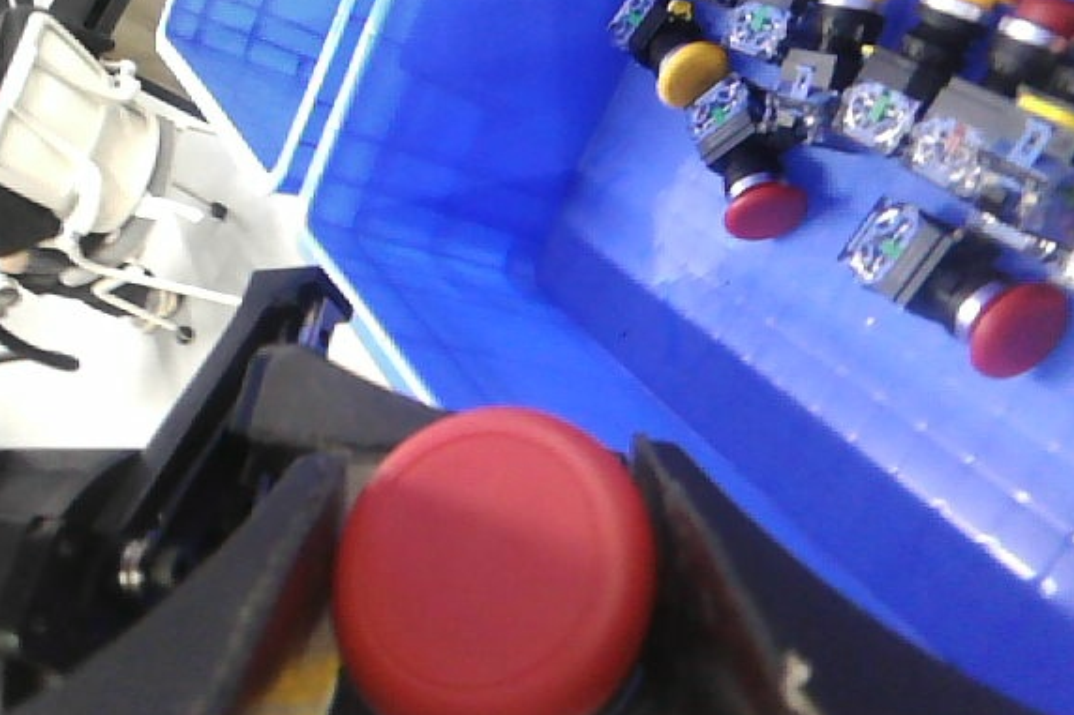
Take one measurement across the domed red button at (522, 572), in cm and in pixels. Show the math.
Physical size ≈ 3.4 cm
Edge pixels: (335, 572), (656, 572)
Size in pixels = 656 − 335 = 321 px
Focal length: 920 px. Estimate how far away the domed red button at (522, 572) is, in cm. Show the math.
Distance = focal length × physical size / size in pixels = 920 × 3.4 / 321 = 9.7 cm
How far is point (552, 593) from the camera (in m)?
0.094
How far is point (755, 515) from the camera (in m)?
0.386
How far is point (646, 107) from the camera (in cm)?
50.9
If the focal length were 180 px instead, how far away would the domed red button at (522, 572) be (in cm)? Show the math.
Distance = focal length × physical size / size in pixels = 180 × 3.4 / 321 = 1.9 cm
